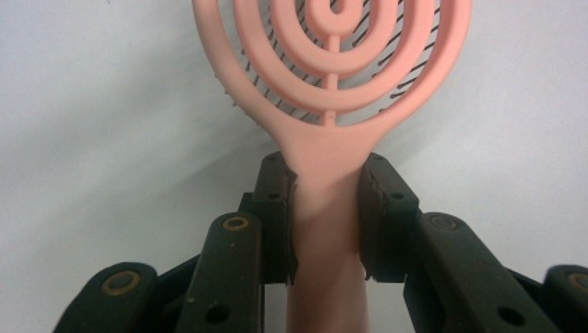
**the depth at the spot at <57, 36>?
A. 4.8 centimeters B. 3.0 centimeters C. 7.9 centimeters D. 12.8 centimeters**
D

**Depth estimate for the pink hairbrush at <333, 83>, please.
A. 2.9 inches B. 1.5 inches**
A

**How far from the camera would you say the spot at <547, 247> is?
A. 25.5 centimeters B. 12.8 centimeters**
B

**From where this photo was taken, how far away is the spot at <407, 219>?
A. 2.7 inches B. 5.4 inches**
A

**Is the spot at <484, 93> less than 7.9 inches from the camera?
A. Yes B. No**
A

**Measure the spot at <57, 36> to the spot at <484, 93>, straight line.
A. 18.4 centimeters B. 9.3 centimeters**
A

